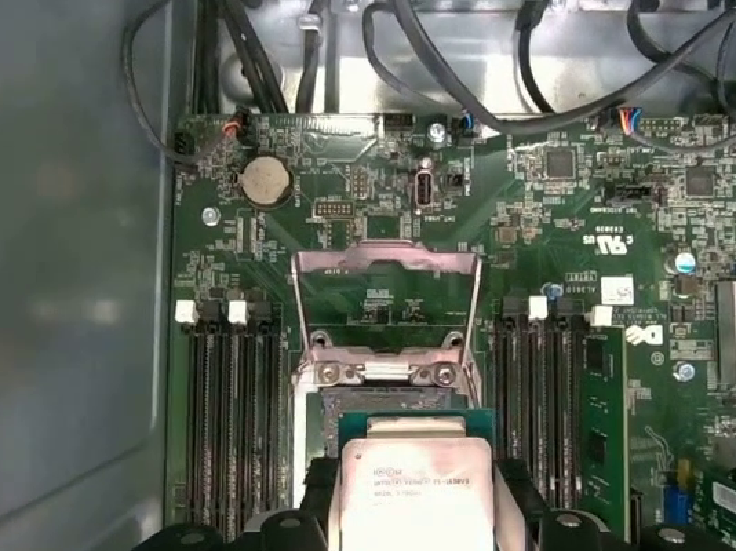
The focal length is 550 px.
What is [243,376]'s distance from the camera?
0.733ft

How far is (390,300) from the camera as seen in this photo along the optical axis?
0.23 meters

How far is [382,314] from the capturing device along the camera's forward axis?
0.23m

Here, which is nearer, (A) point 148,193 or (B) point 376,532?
(B) point 376,532

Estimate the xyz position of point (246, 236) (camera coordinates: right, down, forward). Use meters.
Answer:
(-0.051, -0.016, 0.229)

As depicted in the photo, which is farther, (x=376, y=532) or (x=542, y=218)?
(x=542, y=218)

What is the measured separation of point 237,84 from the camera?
9.81 inches

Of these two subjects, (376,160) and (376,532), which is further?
(376,160)

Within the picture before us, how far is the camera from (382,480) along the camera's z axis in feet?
0.51

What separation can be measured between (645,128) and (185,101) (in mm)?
199

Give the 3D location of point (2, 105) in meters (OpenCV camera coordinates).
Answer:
(-0.088, -0.041, 0.132)

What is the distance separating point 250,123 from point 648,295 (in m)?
0.18

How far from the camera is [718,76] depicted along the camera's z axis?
0.709ft

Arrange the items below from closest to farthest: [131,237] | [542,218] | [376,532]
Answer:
[376,532], [131,237], [542,218]

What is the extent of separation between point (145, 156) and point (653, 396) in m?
0.22

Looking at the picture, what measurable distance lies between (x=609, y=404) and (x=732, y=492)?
4.6 cm

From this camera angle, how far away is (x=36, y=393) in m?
0.15

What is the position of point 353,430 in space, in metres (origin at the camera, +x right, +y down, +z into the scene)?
(-0.004, 0.045, 0.161)

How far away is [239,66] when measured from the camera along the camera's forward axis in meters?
0.25

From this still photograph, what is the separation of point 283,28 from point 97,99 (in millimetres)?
106

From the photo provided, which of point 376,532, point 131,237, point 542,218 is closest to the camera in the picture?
point 376,532

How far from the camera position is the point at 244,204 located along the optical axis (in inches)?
9.08

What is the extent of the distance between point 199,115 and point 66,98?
0.254ft
